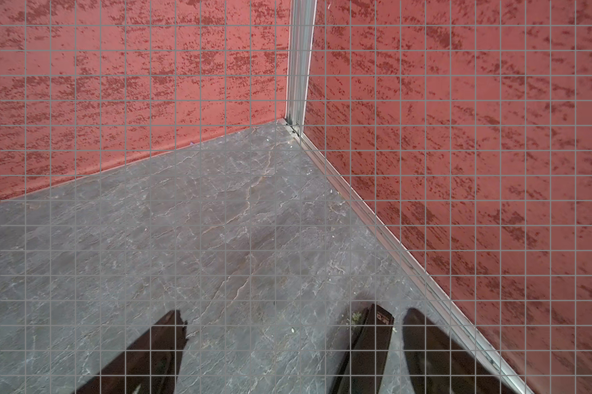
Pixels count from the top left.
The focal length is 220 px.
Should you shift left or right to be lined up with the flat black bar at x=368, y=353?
right

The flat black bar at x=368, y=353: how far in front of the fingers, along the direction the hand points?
roughly 70 millimetres

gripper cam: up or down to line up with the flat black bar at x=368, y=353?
down

